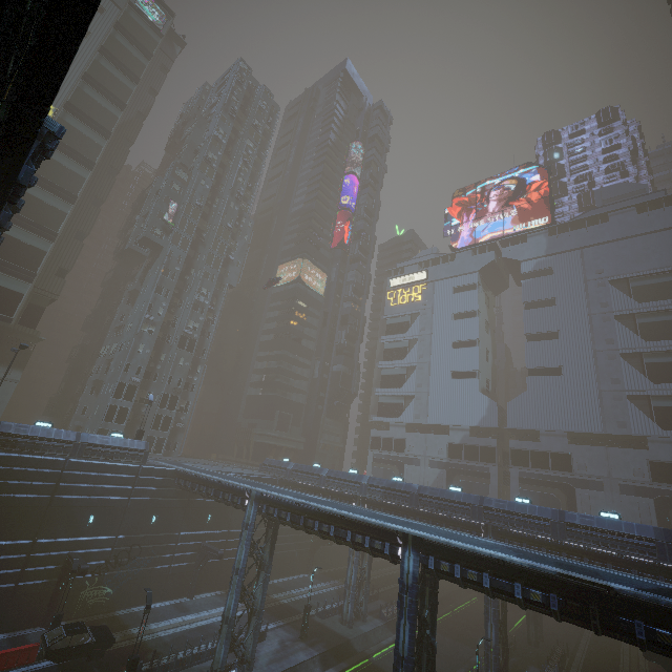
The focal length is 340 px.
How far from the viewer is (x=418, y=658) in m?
18.3

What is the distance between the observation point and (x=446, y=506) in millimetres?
31125

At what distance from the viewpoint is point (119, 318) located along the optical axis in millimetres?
54344

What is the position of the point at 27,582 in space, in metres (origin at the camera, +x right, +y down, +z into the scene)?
(-23.40, 18.70, 25.52)

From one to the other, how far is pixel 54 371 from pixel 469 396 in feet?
295

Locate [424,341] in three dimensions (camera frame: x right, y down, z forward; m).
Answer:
(18.09, 1.18, 68.50)

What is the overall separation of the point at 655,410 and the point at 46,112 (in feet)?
205

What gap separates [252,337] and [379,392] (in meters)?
30.1

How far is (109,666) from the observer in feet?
74.4

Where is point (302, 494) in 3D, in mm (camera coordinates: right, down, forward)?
(-2779, 13279, 28234)

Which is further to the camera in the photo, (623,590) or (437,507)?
(437,507)

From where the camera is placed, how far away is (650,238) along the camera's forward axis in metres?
50.9

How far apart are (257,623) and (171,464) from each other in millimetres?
18427

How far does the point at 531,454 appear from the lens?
50.5 metres

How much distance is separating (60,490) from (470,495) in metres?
35.1

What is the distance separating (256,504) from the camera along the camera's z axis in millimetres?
26312

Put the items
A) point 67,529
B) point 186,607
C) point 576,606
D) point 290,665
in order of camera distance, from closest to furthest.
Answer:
1. point 576,606
2. point 290,665
3. point 67,529
4. point 186,607

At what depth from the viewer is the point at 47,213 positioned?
140 feet

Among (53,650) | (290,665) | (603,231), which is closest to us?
(53,650)

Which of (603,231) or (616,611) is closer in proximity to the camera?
(616,611)

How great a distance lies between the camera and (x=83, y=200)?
48000mm

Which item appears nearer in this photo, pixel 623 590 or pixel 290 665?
pixel 623 590

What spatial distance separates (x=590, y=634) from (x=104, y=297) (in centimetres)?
8536
